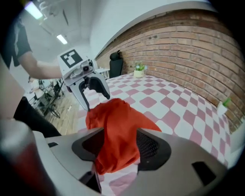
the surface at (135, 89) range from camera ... 41.5 centimeters.
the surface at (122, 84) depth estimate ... 51.8 centimeters.
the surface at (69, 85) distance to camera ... 13.3 centimeters.
